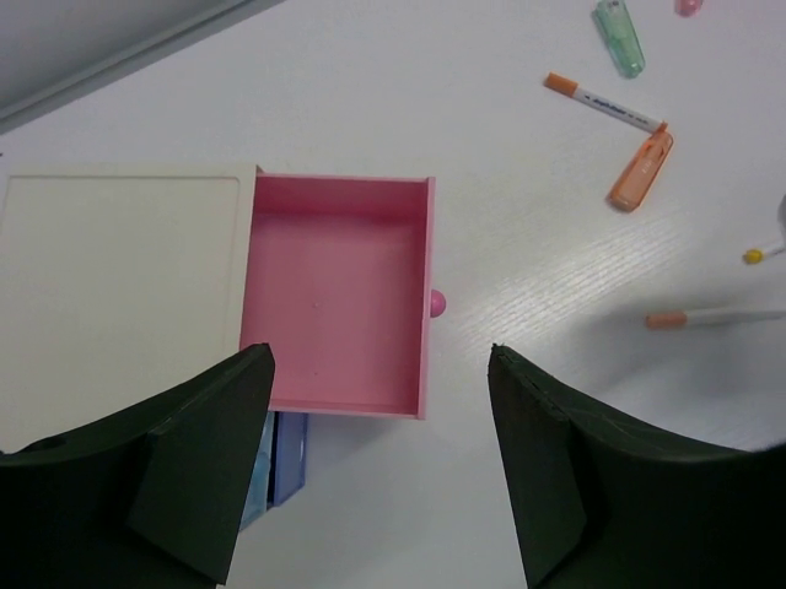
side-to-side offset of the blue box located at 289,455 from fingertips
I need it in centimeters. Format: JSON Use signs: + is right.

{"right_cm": -7.7}

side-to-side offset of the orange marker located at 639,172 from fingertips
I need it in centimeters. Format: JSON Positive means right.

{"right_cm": 23.3}

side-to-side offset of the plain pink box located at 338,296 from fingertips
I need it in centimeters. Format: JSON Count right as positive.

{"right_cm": -3.7}

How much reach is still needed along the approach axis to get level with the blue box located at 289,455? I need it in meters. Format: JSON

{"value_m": 0.064}

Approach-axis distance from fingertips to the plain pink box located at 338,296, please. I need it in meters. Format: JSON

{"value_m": 0.152}

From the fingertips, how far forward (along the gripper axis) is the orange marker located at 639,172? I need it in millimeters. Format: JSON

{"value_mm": 288}

